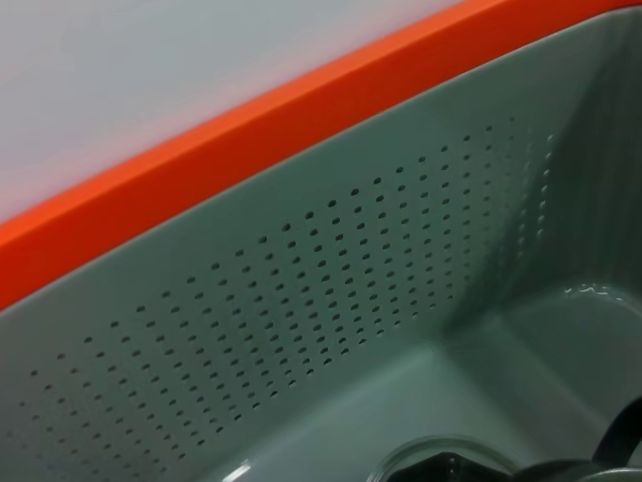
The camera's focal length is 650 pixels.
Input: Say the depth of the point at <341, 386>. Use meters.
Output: 0.360 meters
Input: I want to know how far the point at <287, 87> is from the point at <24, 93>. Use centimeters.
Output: 7.9 centimeters
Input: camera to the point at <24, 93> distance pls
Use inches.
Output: 7.2 inches
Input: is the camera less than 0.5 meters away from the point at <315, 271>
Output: yes
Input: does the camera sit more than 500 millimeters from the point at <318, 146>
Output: no
